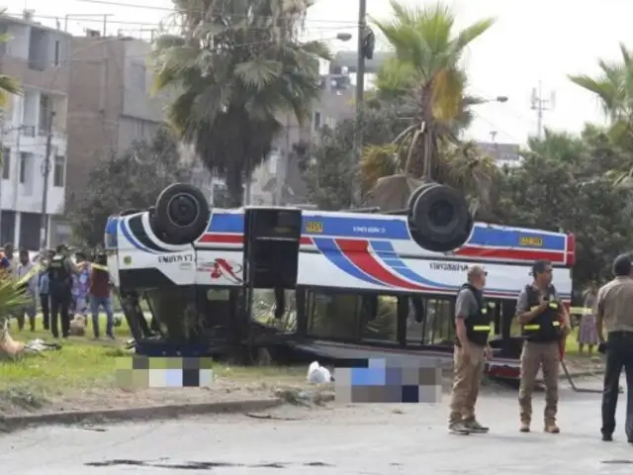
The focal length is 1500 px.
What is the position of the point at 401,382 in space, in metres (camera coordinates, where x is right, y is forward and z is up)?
(1.06, 18.78, -1.81)

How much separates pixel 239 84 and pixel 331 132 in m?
9.30

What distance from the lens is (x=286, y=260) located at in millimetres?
22328

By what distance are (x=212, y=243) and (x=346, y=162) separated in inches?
750

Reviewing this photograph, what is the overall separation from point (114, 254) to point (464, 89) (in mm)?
8580

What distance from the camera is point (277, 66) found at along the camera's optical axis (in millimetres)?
36094

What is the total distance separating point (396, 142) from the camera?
94.9ft

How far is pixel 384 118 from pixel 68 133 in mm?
26648

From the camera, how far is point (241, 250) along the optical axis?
22.0 m

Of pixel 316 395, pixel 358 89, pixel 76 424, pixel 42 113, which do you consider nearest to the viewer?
pixel 76 424

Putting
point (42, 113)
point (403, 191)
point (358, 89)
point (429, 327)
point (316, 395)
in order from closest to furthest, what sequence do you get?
point (316, 395), point (429, 327), point (403, 191), point (358, 89), point (42, 113)

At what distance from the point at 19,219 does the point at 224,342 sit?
44177 millimetres

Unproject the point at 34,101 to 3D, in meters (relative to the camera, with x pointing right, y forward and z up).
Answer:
(-12.02, 63.94, 5.79)

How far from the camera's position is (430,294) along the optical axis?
71.5 ft

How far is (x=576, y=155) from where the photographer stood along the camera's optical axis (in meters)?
44.6

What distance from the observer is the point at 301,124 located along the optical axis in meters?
37.0

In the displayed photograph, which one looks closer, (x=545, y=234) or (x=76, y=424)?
(x=76, y=424)

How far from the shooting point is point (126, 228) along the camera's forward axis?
73.1 ft

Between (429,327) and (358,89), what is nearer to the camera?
(429,327)

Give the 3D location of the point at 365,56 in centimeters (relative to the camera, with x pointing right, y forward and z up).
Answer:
(116, 3572, 429)

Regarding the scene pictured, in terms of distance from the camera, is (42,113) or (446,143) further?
(42,113)

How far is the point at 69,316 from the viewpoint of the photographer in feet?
94.1

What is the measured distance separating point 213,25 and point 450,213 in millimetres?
15551
